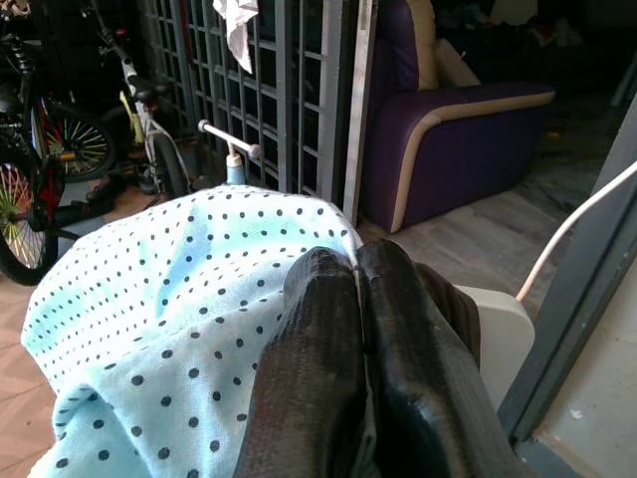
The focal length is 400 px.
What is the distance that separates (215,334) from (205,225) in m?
0.052

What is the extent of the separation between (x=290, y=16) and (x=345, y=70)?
0.691ft

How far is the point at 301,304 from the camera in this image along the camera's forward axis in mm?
69

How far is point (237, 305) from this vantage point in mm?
106

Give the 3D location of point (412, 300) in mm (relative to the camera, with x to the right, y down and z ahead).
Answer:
(16, 11, 68)

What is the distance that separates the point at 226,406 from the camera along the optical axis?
0.082 metres

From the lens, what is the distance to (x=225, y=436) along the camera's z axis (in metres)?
0.079

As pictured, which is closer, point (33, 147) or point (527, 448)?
point (527, 448)

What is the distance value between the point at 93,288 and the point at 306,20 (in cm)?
109.1

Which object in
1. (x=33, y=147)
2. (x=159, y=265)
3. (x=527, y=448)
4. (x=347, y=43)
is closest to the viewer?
(x=159, y=265)

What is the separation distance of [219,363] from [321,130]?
1.128 m

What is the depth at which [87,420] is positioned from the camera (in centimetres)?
8.7

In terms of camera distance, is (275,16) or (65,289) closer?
(65,289)

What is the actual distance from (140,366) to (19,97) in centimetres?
159.6

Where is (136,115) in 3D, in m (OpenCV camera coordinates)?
(-0.793, -0.521, 1.767)

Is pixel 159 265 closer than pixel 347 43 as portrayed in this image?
Yes

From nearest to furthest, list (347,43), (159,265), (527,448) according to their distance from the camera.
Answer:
(159,265)
(527,448)
(347,43)

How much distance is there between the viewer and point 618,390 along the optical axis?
693 millimetres

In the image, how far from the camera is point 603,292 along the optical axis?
634 millimetres

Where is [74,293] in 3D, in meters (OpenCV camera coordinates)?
(-0.105, 0.026, 0.174)

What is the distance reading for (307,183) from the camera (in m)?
1.293

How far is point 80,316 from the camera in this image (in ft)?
0.568

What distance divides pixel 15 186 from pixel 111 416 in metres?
1.437
